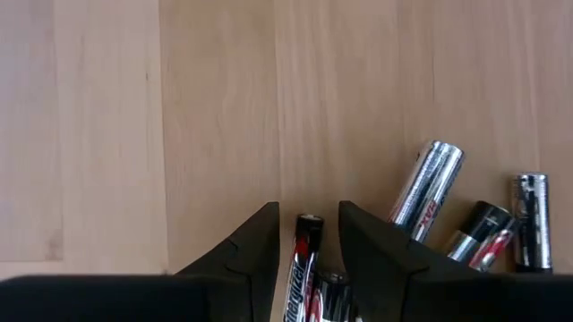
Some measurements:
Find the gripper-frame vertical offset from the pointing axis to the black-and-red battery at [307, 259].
11 millimetres down.
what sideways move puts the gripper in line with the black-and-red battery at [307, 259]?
3 millimetres to the left.
